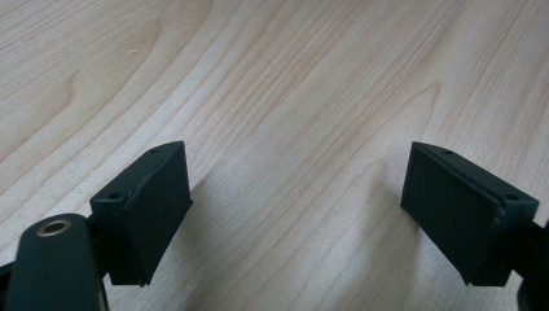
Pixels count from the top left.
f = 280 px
Between the spot at (395, 267) and the spot at (297, 101), which is at greater depth?
The spot at (297, 101), it's more distant.
Can you tell if the spot at (365, 277) is closer to the camera than the spot at (501, 231)?
nope
How far away does the spot at (114, 163) sit from the point where this was shot?
It's about 112 mm away.
What distance is the spot at (464, 140) from the camera at?
Roughly 118 mm from the viewpoint.
What's the 3D distance the spot at (211, 93) to the spot at (395, 267)?
Around 101 mm.
What is the depth value of the spot at (211, 93)?
Close to 127 mm.
